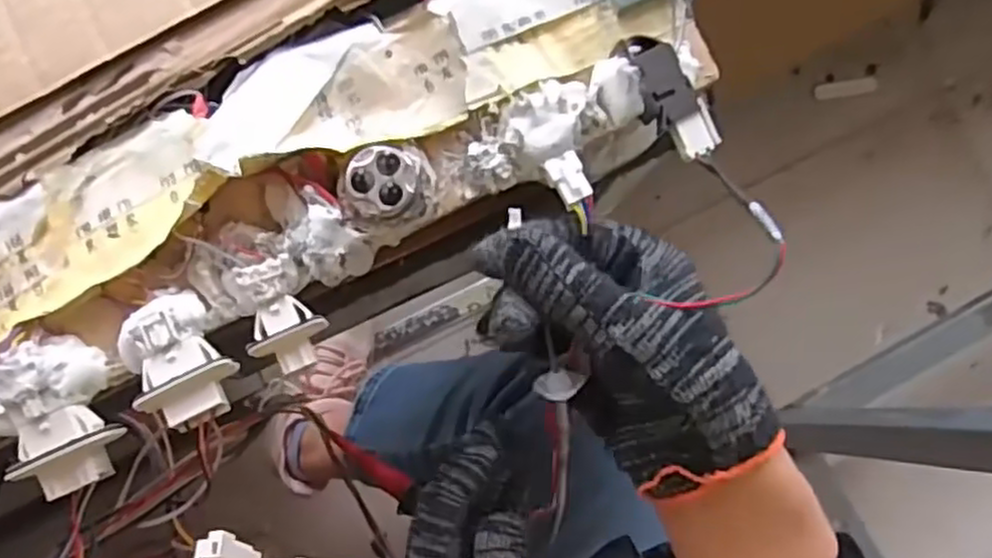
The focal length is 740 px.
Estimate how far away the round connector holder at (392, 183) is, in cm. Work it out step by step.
Edges: (338, 183), (435, 183)
Physical size ≈ 3.8 cm
Size in the image = 435 − 338 = 97 px
Distance = focal length × physical size ÷ size in the image = 740 × 3.8 ÷ 97 = 29.0 cm
